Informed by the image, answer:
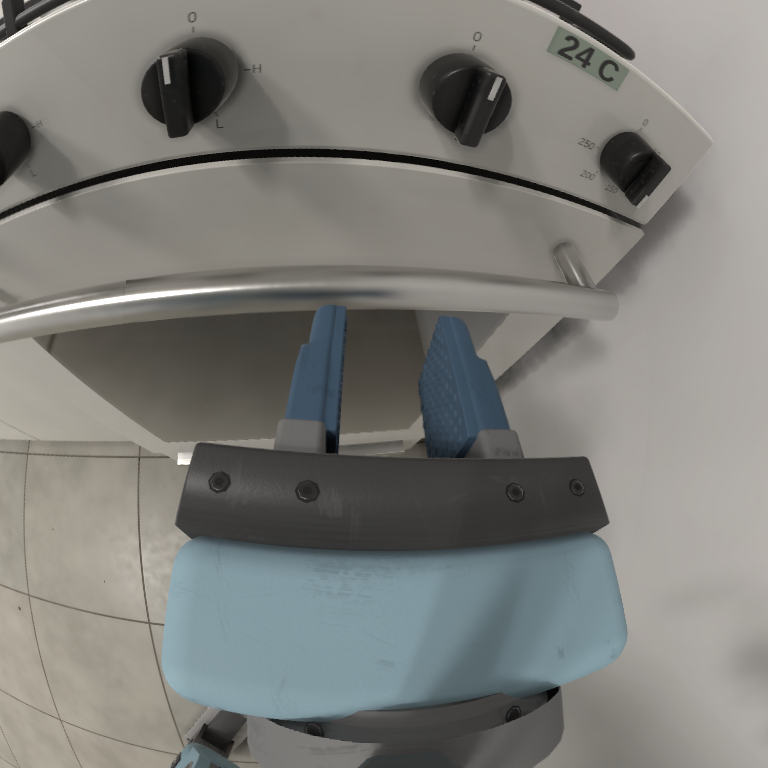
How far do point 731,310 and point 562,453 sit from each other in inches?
11.60

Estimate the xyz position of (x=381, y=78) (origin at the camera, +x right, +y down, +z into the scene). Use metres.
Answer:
(-0.001, -0.133, 0.104)

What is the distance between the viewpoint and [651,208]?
0.573 ft

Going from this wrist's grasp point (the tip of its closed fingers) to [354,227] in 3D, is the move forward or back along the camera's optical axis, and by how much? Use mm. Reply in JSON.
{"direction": "forward", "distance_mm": 51}

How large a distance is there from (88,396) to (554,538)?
18.87 inches

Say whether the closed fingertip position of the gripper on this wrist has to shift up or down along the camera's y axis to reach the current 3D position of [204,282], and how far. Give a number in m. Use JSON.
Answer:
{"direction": "up", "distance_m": 0.032}

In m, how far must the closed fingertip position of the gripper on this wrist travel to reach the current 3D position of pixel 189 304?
0.091

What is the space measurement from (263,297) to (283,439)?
0.291 ft

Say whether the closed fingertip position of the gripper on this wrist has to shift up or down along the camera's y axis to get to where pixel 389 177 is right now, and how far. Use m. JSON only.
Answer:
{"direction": "up", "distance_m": 0.093}

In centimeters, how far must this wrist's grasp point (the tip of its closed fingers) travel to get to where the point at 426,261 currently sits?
11.4

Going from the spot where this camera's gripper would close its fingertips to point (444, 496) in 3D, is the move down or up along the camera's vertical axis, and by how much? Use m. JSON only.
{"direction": "down", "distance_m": 0.036}

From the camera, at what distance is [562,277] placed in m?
0.245

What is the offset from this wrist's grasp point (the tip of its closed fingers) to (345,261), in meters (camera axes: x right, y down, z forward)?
(-0.026, -0.065, 0.077)

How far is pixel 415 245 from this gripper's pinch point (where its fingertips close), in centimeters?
10.5

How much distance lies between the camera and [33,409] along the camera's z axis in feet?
1.276

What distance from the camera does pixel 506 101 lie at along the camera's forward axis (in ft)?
0.326

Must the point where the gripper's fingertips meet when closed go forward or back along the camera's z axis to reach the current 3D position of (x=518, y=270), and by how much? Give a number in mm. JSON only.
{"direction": "forward", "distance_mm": 104}

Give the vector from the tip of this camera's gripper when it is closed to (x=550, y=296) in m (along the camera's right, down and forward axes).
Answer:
(0.095, -0.036, 0.042)

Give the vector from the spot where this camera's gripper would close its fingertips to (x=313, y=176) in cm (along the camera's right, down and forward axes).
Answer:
(-3.6, -9.0, 1.4)

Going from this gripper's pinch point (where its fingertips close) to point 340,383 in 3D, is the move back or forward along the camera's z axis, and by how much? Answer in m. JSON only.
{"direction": "back", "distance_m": 0.033}
